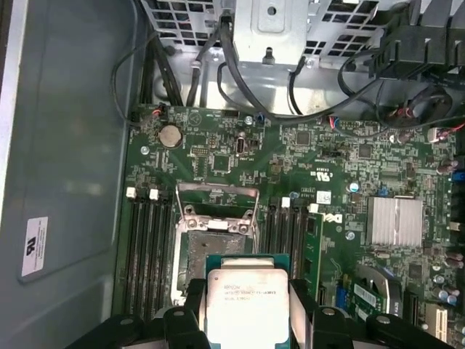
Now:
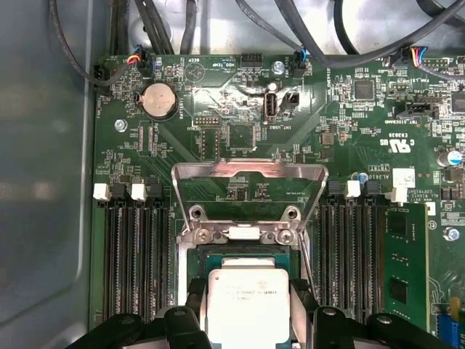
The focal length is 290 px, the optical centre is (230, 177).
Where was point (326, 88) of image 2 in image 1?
[279, 135]
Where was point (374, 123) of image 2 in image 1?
[308, 161]
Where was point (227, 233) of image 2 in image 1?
[207, 224]
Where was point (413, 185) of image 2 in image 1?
[329, 202]
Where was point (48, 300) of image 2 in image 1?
[97, 254]
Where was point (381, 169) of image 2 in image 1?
[309, 191]
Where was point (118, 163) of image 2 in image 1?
[141, 174]
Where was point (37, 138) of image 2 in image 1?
[100, 160]
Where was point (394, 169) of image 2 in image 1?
[317, 191]
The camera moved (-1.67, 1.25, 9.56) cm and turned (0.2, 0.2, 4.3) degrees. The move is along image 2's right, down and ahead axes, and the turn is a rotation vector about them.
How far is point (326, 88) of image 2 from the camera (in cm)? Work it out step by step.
Match in image 1: (279, 135)
Lens distortion: small
Without the rotation = (279, 135) rotated by (-0.2, -0.2, -4.3) degrees = (275, 133)
Parallax in x = 275 - 326 = -51 px
Pixels from centre = 275 - 230 = 45 px
Depth = (focal length * move right - pixels from centre * move ahead) / parallax = (290 * (-1.67) - 45 * 9.56) / (-51) = (-484.3 - 430.2) / (-51) = -914.5 / (-51) = 17.9 cm
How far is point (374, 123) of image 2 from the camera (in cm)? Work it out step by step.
Match in image 1: (308, 161)
Lens distortion: small
Without the rotation = (308, 161) rotated by (-0.2, -0.2, -4.3) degrees = (306, 156)
Parallax in x = 306 - 374 = -68 px
Pixels from centre = 306 - 230 = 76 px
Depth = (focal length * move right - pixels from centre * move ahead) / parallax = (290 * (-1.67) - 76 * 9.56) / (-68) = (-484.3 - 726.56) / (-68) = -1210.86 / (-68) = 17.8 cm
